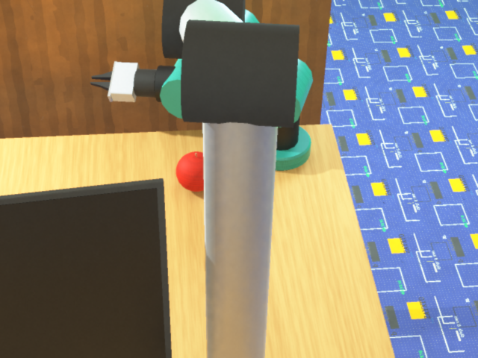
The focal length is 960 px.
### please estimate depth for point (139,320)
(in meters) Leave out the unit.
1.34

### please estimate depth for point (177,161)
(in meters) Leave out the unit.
2.02

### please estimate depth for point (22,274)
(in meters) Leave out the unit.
1.24

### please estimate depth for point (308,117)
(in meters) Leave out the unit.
2.32

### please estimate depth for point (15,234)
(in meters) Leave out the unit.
1.19

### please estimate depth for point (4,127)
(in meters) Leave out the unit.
2.25

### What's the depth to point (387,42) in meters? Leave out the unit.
3.95

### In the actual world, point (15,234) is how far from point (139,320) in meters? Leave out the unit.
0.24

